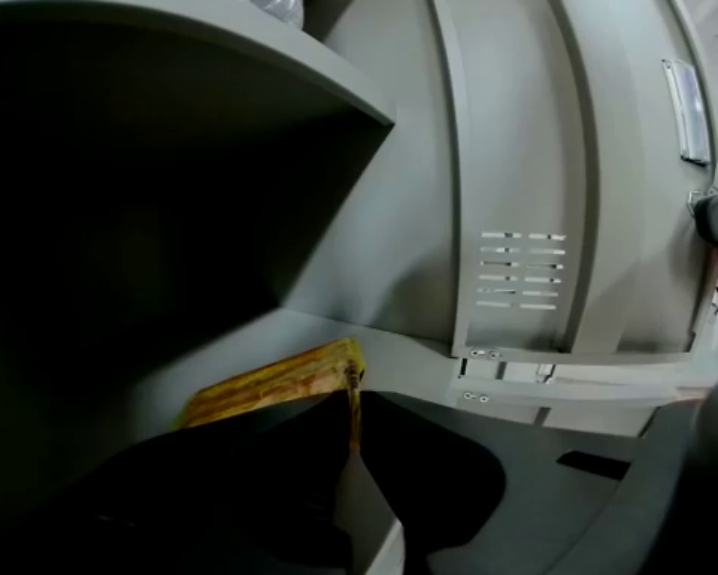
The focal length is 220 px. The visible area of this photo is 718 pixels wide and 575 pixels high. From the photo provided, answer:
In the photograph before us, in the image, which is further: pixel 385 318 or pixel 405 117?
pixel 385 318

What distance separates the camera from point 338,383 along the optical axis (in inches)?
4.70

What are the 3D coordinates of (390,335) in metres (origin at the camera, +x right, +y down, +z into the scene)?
(0.032, 0.049, 0.226)

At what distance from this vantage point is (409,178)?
0.172 metres

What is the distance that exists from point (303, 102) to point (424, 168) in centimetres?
10.2

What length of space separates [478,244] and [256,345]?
0.742 feet

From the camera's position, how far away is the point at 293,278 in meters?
0.279

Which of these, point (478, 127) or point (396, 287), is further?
point (396, 287)

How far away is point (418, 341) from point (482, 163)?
162 millimetres

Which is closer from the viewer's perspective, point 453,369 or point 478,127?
point 478,127

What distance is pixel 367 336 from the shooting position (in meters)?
0.226

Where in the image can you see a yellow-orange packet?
(267, 387)

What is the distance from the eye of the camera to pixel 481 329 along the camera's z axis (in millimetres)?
176

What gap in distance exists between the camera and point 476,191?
148mm

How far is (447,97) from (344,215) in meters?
0.135

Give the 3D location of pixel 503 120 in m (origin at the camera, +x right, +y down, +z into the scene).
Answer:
(0.103, -0.117, 0.122)

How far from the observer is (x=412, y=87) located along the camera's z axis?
0.144 metres

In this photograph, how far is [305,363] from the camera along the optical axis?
13.6 cm
